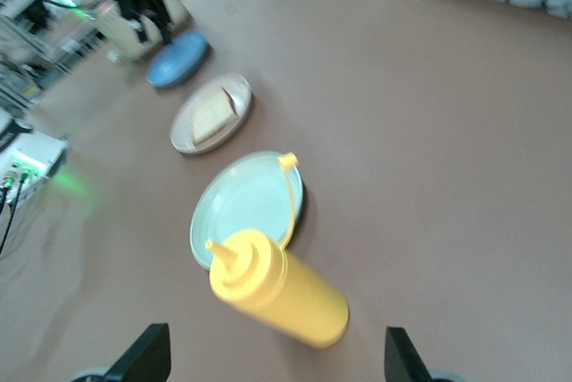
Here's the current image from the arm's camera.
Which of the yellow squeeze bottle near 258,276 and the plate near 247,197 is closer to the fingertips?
the yellow squeeze bottle

